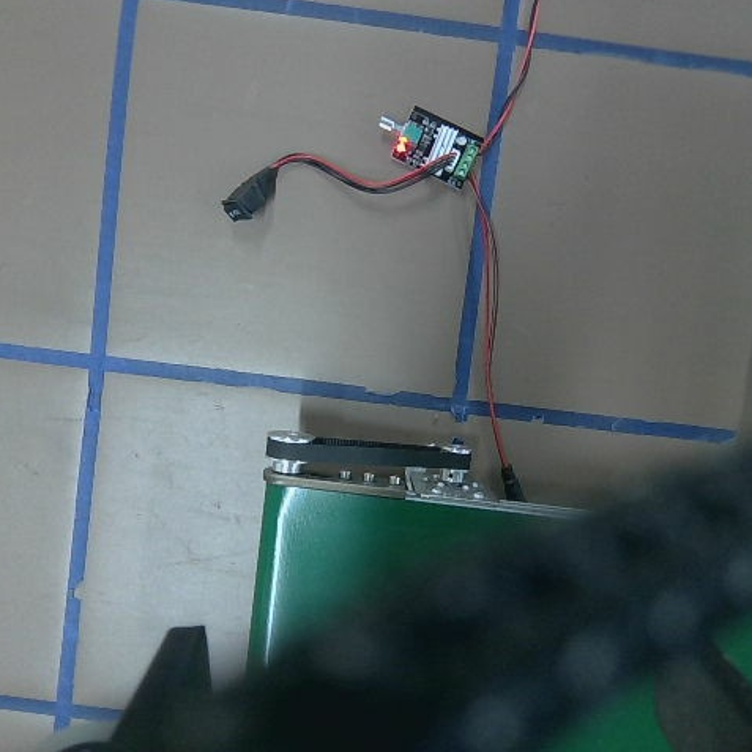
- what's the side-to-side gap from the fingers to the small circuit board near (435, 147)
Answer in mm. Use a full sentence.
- Relative to the jaws, the side-to-side position of the small circuit board near (435, 147) is 27 mm right.
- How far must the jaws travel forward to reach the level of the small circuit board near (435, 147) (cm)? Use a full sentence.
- Projected onto the approach axis, the distance from the fingertips to the small circuit board near (435, 147) comes to 32.1 cm.
